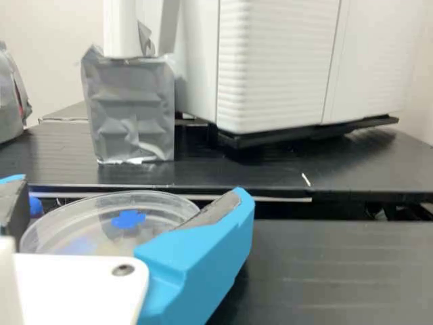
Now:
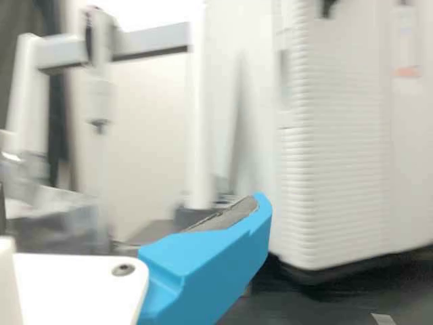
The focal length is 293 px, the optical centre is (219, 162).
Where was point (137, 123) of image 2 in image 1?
out of view
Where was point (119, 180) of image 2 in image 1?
[51, 54]
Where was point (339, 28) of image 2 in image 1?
out of view
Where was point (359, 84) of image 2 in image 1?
out of view
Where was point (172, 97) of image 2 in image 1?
out of view
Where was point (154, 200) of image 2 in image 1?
hidden
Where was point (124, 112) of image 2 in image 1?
out of view
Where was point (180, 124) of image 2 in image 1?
out of view
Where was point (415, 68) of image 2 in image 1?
out of view
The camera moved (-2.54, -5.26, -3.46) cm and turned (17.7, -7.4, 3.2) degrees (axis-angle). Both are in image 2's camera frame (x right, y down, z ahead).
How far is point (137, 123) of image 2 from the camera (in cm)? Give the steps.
In image 1: out of view, so can't triangulate
Depth ≈ 80.3 cm
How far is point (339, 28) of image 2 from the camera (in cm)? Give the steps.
In image 1: out of view, so can't triangulate
Depth ≈ 29.1 cm
